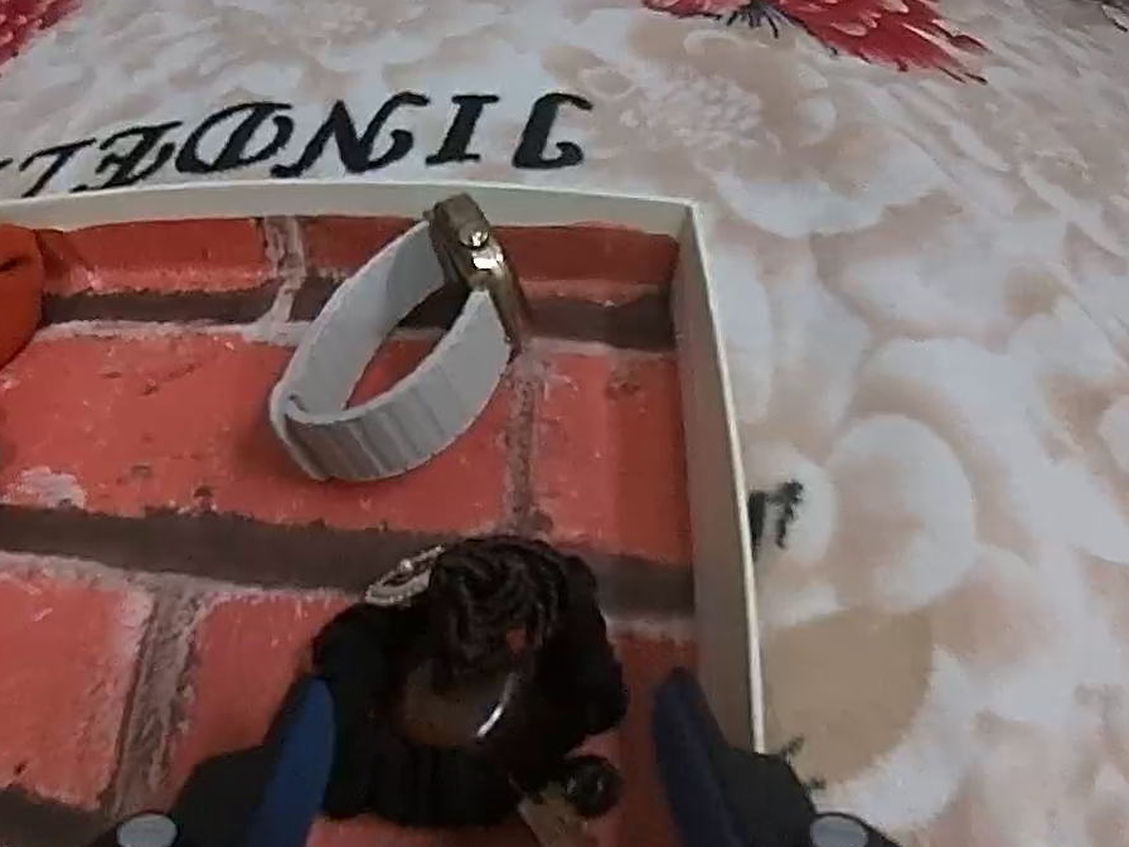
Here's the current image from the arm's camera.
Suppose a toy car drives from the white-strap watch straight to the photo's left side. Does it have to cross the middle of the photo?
No
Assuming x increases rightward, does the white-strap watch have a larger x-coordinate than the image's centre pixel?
No
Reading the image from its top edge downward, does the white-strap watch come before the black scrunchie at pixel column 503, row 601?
Yes
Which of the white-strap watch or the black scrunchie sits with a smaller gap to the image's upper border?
The white-strap watch
